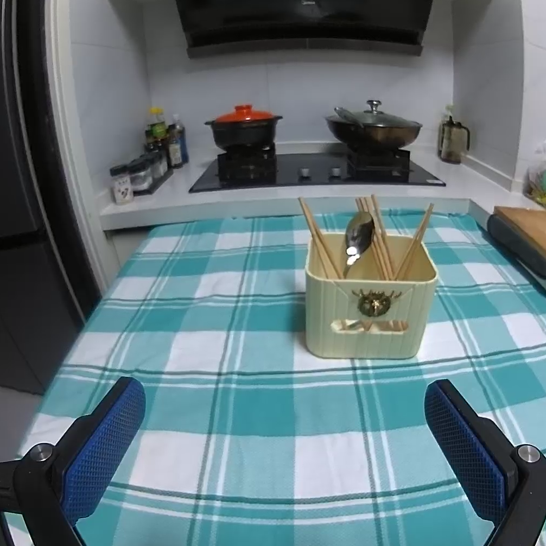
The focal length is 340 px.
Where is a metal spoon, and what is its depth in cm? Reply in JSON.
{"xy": [357, 241], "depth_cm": 45.0}
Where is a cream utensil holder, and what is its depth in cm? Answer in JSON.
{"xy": [369, 309], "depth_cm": 37.9}
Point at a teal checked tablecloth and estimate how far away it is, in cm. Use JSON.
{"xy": [242, 414], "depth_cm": 36.5}
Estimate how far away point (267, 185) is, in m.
0.89
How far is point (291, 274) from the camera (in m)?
0.61
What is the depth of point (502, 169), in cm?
89.5
